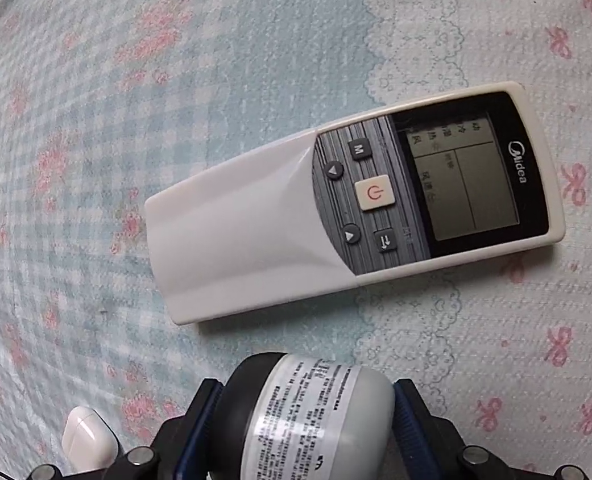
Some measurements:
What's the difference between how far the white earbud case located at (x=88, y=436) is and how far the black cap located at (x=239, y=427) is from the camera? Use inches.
About 3.3 in.
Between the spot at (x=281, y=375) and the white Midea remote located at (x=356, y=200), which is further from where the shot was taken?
The white Midea remote located at (x=356, y=200).
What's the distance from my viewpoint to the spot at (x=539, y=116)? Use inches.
About 3.9 in.
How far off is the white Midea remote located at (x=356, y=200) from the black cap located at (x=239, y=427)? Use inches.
About 3.0 in.
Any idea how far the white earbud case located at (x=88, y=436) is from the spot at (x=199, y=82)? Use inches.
About 8.3 in.
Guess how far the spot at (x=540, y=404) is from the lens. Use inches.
About 3.9 in.
